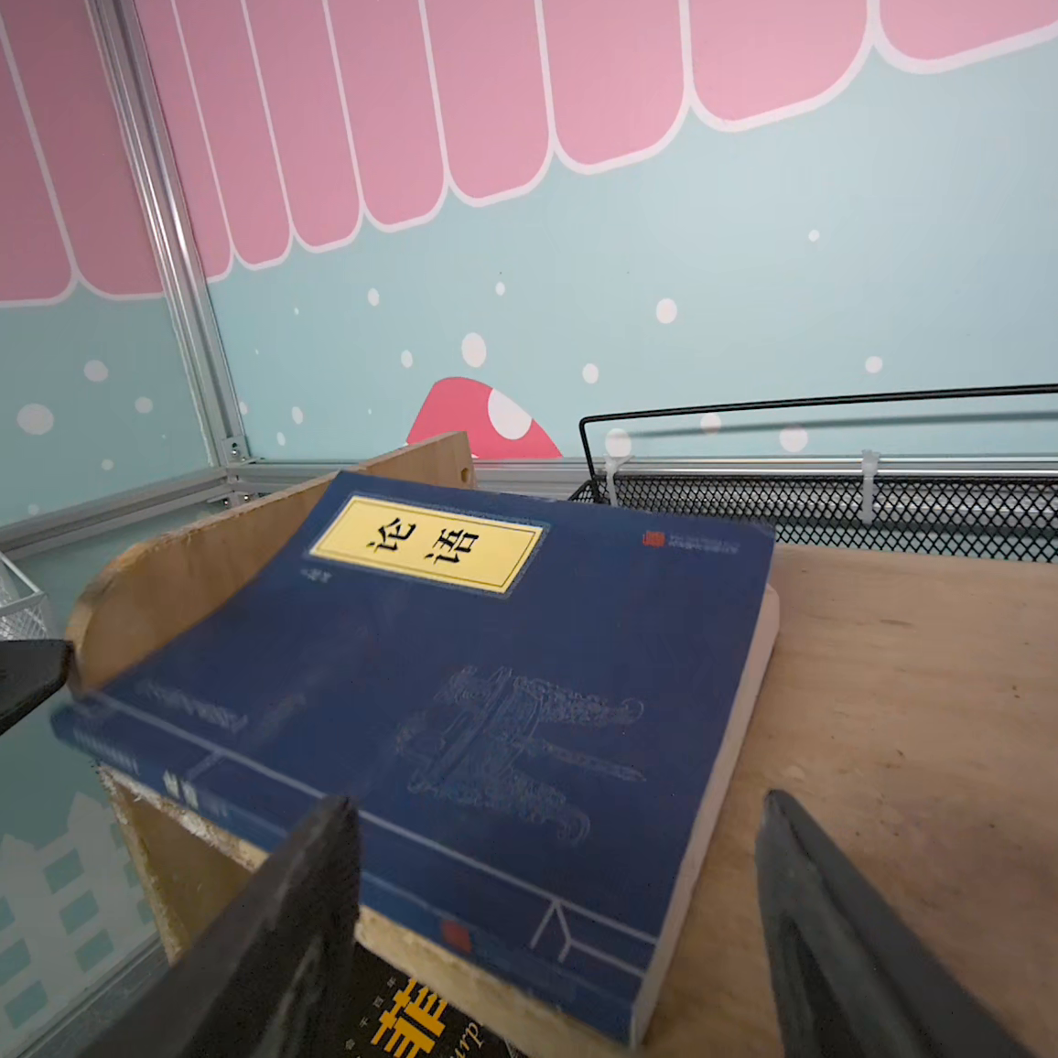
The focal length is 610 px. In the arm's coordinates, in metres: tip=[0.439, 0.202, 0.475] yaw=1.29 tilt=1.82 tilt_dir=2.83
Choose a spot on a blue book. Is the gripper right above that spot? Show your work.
Blue book: at (494, 663)
Going straight down, the gripper lands at: (573, 1018)
Gap right in the picture ≈ -0.017 m
Gap up in the picture ≈ 0.078 m
Picture right, in the arm's axes = (cos(yaw), sin(yaw)) = (cos(1.29), sin(1.29)) = (0.277, 0.961)
Picture up, in the arm's axes = (-sin(yaw), cos(yaw)) = (-0.961, 0.277)
Move = gap right * picture right + gap up * picture up = -0.017 * (0.277, 0.961) + 0.078 * (-0.961, 0.277) = (-0.080, 0.005) m
Target = tip + move = (0.439, 0.202) + (-0.080, 0.005) = (0.359, 0.207) m
Length of the move = sqrt((-0.080)^2 + 0.005^2) = 0.080 m
Lined up (within 0.02 m)? 0.080 >= 0.02, so no
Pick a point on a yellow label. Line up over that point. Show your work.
Yellow label: at (439, 545)
Going straight down, the gripper lands at: (573, 1018)
Gap right in the picture ≈ -0.040 m
Gap up in the picture ≈ 0.136 m
Picture right, in the arm's axes = (cos(yaw), sin(yaw)) = (cos(1.29), sin(1.29)) = (0.277, 0.961)
Picture up, in the arm's axes = (-sin(yaw), cos(yaw)) = (-0.961, 0.277)
Move = gap right * picture right + gap up * picture up = -0.040 * (0.277, 0.961) + 0.136 * (-0.961, 0.277) = (-0.142, -0.001) m
Target = tip + move = (0.439, 0.202) + (-0.142, -0.001) = (0.297, 0.201) m
Length of the move = sqrt((-0.142)^2 + (-0.001)^2) = 0.142 m
Lined up before the move (within 0.02 m)? 0.142 >= 0.02, so no
